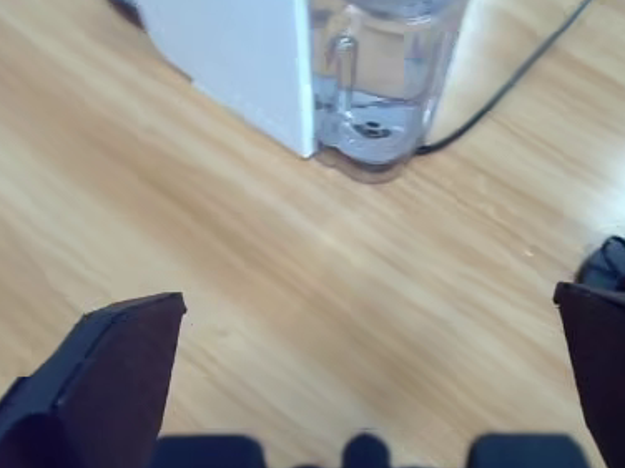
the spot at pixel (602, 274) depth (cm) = 35.3
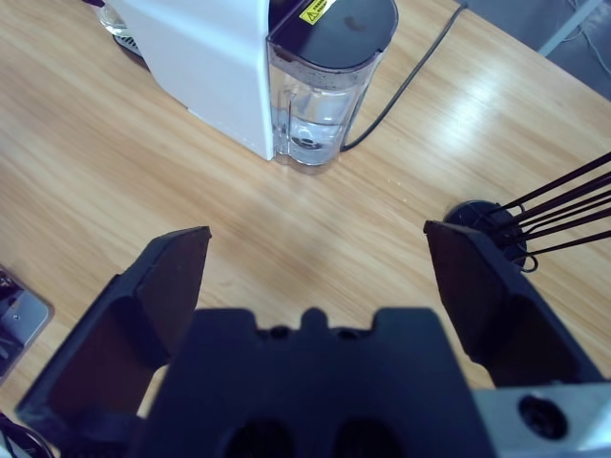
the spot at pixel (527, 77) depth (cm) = 43.5
